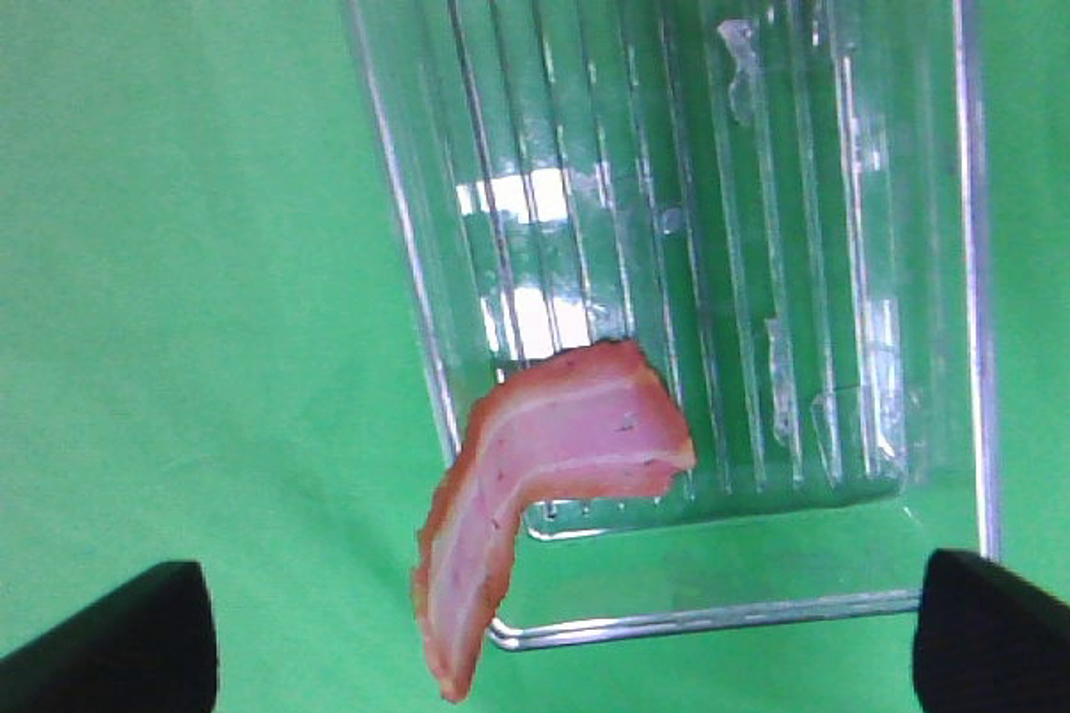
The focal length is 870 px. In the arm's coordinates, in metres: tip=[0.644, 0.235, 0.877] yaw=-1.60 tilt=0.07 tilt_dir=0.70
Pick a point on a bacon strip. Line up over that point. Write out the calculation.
Bacon strip: at (586, 424)
Spot straight below the gripper: (579, 348)
Gap right in the image ≈ 0.003 m
Gap up in the image ≈ -0.023 m
Image right, in the arm's axes = (cos(yaw), sin(yaw)) = (cos(-1.60), sin(-1.60)) = (-0.029, -1.000)
Image up, in the arm's axes = (-sin(yaw), cos(yaw)) = (1.000, -0.029)
Move = gap right * image right + gap up * image up = 0.003 * (-0.029, -1.000) + (-0.023) * (1.000, -0.029) = (-0.023, -0.002) m
Target = tip + move = (0.644, 0.235) + (-0.023, -0.002) = (0.621, 0.233) m
Length of the move = sqrt((-0.023)^2 + (-0.002)^2) = 0.023 m
Lined up before the move (within 0.02 m)? 0.023 >= 0.02, so no
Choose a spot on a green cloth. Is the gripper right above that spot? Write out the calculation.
Green cloth: at (215, 403)
Spot straight below the gripper: (579, 348)
Gap right in the image ≈ -0.111 m
Gap up in the image ≈ -0.022 m
Image right, in the arm's axes = (cos(yaw), sin(yaw)) = (cos(-1.60), sin(-1.60)) = (-0.029, -1.000)
Image up, in the arm's axes = (-sin(yaw), cos(yaw)) = (1.000, -0.029)
Move = gap right * image right + gap up * image up = -0.111 * (-0.029, -1.000) + (-0.022) * (1.000, -0.029) = (-0.019, 0.112) m
Target = tip + move = (0.644, 0.235) + (-0.019, 0.112) = (0.625, 0.347) m
Length of the move = sqrt((-0.019)^2 + 0.112^2) = 0.114 m
Lined up (within 0.02 m)? 0.114 >= 0.02, so no
